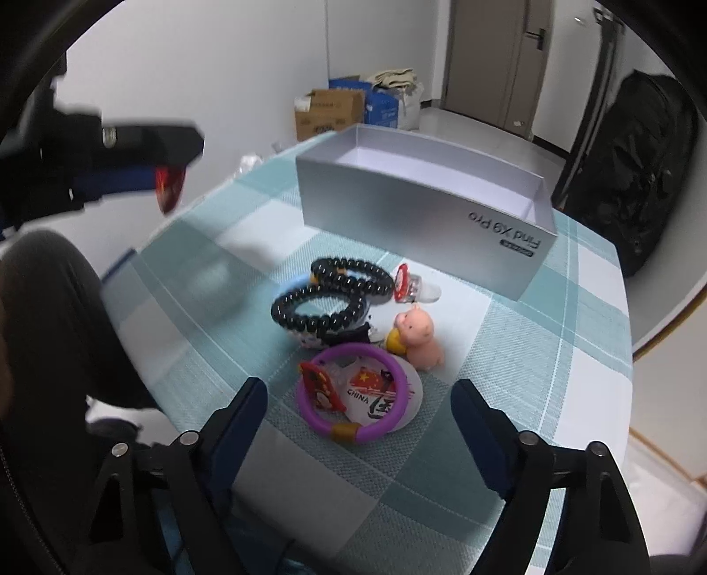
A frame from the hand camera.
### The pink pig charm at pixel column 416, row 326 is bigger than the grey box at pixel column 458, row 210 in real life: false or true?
False.

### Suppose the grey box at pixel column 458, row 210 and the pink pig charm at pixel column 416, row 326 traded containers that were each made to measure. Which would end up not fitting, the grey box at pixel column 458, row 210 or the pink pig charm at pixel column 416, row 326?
The grey box.

